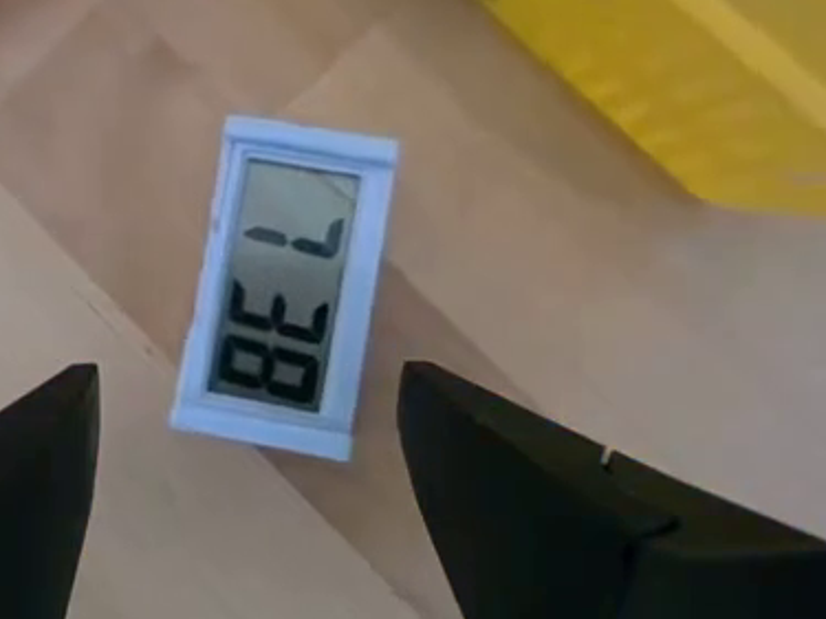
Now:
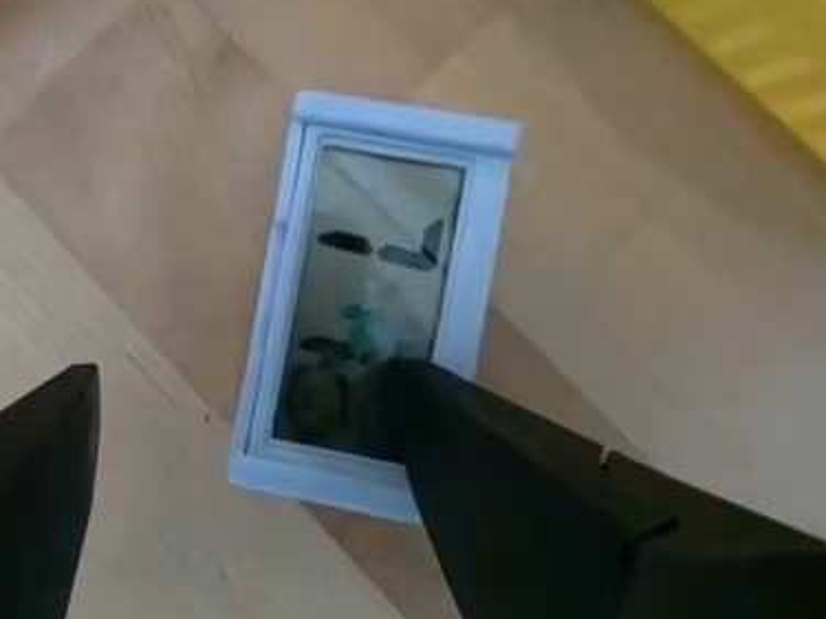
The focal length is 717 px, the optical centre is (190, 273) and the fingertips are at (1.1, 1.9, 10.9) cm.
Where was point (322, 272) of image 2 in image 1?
[247, 260]
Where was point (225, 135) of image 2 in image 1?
[164, 124]
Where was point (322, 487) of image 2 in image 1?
[259, 432]
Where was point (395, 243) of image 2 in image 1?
[305, 236]
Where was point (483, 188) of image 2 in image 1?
[373, 191]
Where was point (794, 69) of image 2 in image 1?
[612, 86]
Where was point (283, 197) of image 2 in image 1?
[216, 200]
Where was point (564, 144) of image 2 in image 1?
[436, 131]
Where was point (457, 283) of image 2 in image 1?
[353, 268]
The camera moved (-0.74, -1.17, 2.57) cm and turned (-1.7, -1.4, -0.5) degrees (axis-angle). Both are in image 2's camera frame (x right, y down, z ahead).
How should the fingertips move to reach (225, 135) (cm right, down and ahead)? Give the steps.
In image 1: (164, 124)
Lens distortion: small
Without the rotation = (164, 124) rotated by (1.7, 1.4, 0.5) degrees = (183, 102)
Disparity in x = 183 − 225 = -42 px
Pixels from centre = 183 − 190 = -7 px
Depth = (focal length × move right − pixels from centre × move ahead) / disparity = (717 × (-0.74) − (-7) × 2.57) / (-42) = (-530.58 − (-17.99)) / (-42) = -512.59 / (-42) = 12.2 cm
Right of the camera = (x − centre x) × depth / focal length = (225 − 190) × 12.2 / 717 = 0.6 cm
Down from the camera = (y − centre y) × depth / focal length = (135 − 273) × 12.2 / 717 = -2.3 cm
From the fingertips = (right, down, depth) − fingertips = (0.6, -2.3, 12.2) − (1.1, 1.9, 10.9) = (-0.5, -4.2, 1.3) cm
Between the fingers? no
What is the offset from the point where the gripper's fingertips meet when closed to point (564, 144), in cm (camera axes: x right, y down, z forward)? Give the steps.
In image 1: (436, 131)
Lens distortion: small
Without the rotation = (436, 131) rotated by (1.7, 1.4, 0.5) degrees = (459, 110)
Disparity in x = 459 − 564 = -105 px
Pixels from centre = 459 − 190 = 269 px
Depth = (focal length × move right − pixels from centre × move ahead) / disparity = (717 × (-0.74) − 269 × 2.57) / (-105) = (-530.58 − 691.33) / (-105) = -1221.91 / (-105) = 11.6 cm
Right of the camera = (x − centre x) × depth / focal length = (564 − 190) × 11.6 / 717 = 6.1 cm
Down from the camera = (y − centre y) × depth / focal length = (144 − 273) × 11.6 / 717 = -2.1 cm
From the fingertips = (right, down, depth) − fingertips = (6.1, -2.1, 11.6) − (1.1, 1.9, 10.9) = (5.0, -4.0, 0.7) cm
Between the fingers? no
